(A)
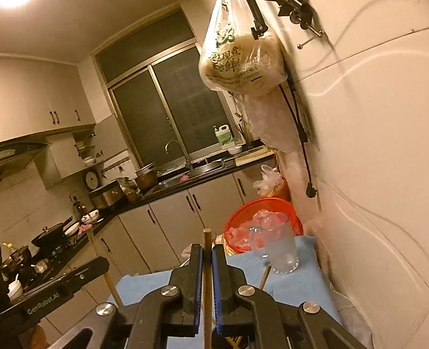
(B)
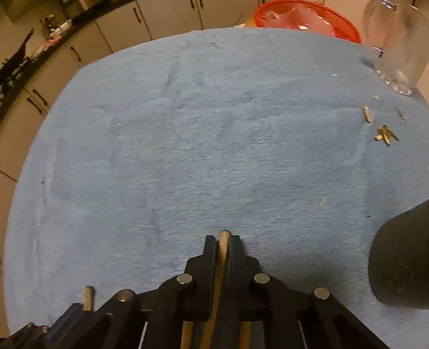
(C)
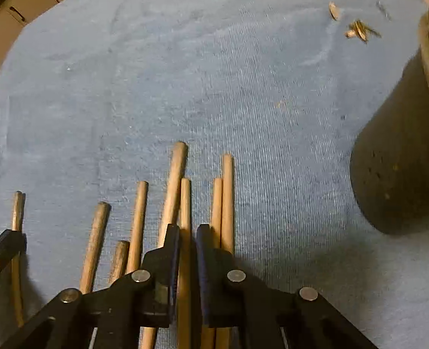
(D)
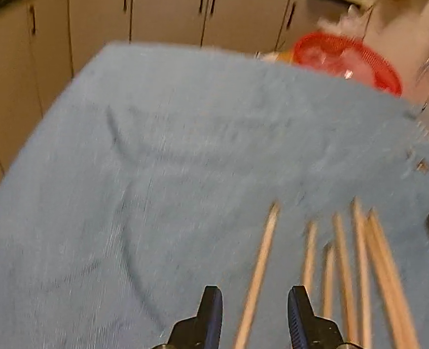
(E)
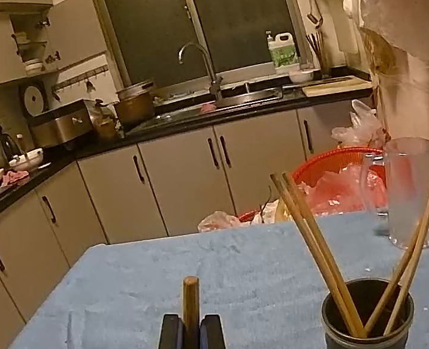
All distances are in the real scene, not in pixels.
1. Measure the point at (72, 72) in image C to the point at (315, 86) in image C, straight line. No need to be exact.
0.2 meters
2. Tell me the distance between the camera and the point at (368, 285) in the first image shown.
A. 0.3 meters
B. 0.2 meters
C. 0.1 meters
A
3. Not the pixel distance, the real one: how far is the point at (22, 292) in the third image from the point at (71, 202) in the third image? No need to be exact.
0.1 meters
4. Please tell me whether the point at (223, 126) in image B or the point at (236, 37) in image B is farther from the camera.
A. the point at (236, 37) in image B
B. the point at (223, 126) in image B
A
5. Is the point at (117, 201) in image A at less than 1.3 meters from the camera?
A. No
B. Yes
A
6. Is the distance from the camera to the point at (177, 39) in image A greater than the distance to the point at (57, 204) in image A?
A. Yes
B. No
A
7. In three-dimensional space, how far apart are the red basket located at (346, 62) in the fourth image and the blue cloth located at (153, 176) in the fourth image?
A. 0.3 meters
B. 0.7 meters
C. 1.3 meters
B
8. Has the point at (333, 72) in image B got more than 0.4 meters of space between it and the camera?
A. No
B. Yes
A
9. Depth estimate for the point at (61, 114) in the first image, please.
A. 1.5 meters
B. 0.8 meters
A
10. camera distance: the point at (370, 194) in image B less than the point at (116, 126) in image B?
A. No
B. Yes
B
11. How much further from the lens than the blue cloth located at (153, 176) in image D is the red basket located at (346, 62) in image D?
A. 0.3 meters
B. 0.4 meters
B
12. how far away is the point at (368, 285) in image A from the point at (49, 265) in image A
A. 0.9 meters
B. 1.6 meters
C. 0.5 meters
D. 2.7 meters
B
